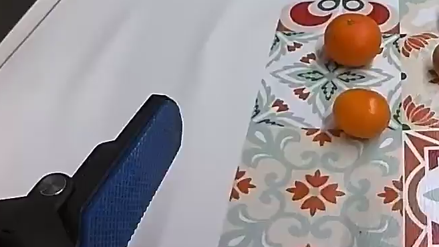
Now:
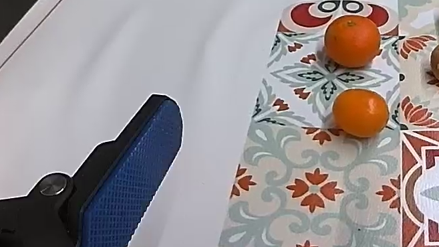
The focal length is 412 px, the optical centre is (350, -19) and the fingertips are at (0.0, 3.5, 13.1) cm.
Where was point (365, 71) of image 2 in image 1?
[365, 70]
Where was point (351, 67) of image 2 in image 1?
[352, 66]
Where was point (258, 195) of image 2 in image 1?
[257, 197]
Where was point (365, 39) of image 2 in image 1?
[366, 37]
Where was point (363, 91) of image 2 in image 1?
[364, 90]
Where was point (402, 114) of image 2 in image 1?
[404, 114]
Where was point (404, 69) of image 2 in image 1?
[406, 67]
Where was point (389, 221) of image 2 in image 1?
[392, 224]
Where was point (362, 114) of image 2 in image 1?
[363, 114]
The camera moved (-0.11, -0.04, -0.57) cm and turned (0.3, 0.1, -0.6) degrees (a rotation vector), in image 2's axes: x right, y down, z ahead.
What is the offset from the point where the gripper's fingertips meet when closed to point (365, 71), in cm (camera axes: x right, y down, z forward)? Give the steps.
Match in image 1: (365, 70)
Lens distortion: small
With the camera's turn undone = (365, 70) rotated by (-0.3, -0.1, 0.6) degrees = (363, 72)
Shift in x = 363 - 365 = -2 px, too small to triangulate
Depth by eye ≈ 29.9 cm
Right of the camera = (x - centre x) * depth / focal length = (365 - 350) * 29.9 / 412 = 1.1 cm
Down from the camera = (y - centre y) * depth / focal length = (71 - (-19)) * 29.9 / 412 = 6.5 cm
From the fingertips = (right, down, depth) - fingertips = (1.1, 6.5, 29.9) - (0.0, 3.5, 13.1) = (1.1, 3.0, 16.8) cm
Between the fingers? no
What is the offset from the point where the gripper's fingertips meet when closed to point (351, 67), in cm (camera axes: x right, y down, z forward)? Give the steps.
Match in image 1: (352, 66)
Lens distortion: small
With the camera's turn undone = (352, 66) rotated by (-0.3, -0.1, 0.6) degrees = (350, 68)
Shift in x = 350 - 351 = -1 px, too small to triangulate
Depth by eye ≈ 29.3 cm
Right of the camera = (x - centre x) * depth / focal length = (351 - 350) * 29.3 / 412 = 0.1 cm
Down from the camera = (y - centre y) * depth / focal length = (67 - (-19)) * 29.3 / 412 = 6.1 cm
From the fingertips = (right, down, depth) - fingertips = (0.1, 6.1, 29.3) - (0.0, 3.5, 13.1) = (0.1, 2.6, 16.2) cm
Between the fingers? no
